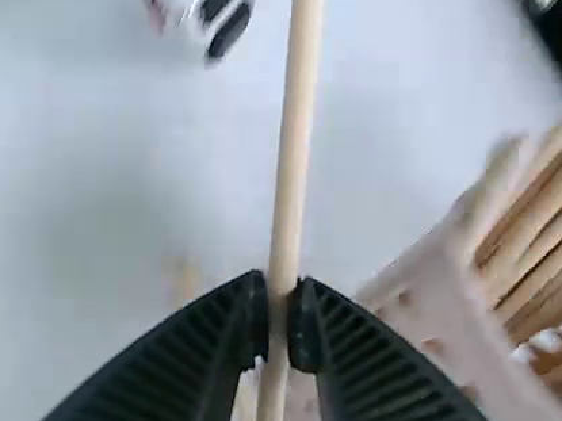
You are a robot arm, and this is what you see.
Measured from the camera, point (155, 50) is 34 centimetres away.
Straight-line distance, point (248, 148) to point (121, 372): 25 centimetres.
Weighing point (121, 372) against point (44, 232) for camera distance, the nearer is point (121, 372).
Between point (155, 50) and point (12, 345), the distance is 17 centimetres.
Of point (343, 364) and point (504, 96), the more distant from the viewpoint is point (504, 96).
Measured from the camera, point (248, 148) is 34 centimetres away.
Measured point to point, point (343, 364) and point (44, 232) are 21 centimetres apart.
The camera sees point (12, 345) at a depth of 26 centimetres.
